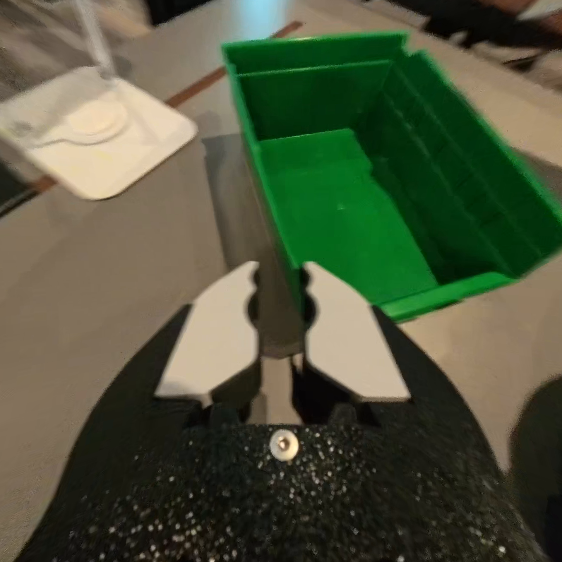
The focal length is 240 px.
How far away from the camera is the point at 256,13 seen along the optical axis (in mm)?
459

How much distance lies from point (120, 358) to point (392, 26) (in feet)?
2.41

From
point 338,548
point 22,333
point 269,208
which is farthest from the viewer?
point 22,333

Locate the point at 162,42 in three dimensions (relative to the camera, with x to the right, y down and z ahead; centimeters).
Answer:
(-20.0, -40.3, 39.9)

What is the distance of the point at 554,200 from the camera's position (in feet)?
0.60

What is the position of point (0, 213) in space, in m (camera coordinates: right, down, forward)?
(-0.310, -0.074, 0.260)

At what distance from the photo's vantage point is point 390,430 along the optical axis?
0.06m

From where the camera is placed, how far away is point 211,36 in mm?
417

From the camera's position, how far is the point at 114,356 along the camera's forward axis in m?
0.21

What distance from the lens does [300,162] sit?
313mm

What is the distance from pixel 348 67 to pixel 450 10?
40.9 cm

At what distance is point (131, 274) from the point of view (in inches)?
9.52

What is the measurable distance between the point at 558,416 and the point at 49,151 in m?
0.62

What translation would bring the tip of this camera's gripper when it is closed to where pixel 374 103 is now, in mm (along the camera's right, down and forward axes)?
(124, -228, 171)

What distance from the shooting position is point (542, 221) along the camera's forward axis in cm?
18.8

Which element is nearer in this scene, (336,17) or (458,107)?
(458,107)

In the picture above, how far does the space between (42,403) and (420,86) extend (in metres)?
0.47

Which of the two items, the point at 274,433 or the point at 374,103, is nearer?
the point at 274,433

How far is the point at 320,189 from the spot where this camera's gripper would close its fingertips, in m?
0.19

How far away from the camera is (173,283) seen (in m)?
0.24

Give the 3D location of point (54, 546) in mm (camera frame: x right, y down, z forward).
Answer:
(-38, 45, 40)

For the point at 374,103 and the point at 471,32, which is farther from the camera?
the point at 471,32

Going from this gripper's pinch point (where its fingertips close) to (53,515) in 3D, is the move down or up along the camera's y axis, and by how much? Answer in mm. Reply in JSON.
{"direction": "down", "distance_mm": 52}

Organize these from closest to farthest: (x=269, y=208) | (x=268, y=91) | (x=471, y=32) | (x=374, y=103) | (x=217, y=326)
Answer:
(x=217, y=326), (x=269, y=208), (x=268, y=91), (x=374, y=103), (x=471, y=32)

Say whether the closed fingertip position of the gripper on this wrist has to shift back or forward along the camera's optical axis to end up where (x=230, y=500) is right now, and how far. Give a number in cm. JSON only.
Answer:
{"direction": "back", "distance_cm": 10.2}

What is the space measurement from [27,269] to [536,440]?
20.05 inches

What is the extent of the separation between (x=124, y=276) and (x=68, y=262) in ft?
0.20
